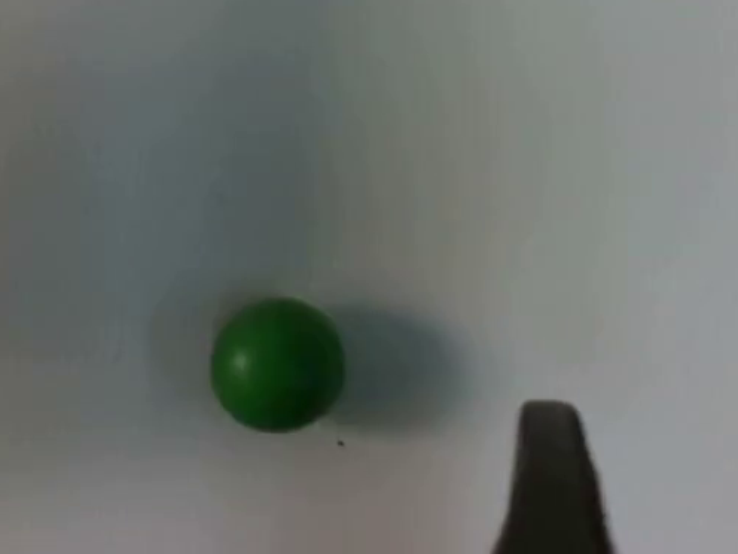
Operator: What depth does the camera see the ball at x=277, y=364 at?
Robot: Roughly 28.5 centimetres from the viewpoint.
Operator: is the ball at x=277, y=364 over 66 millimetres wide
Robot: No.
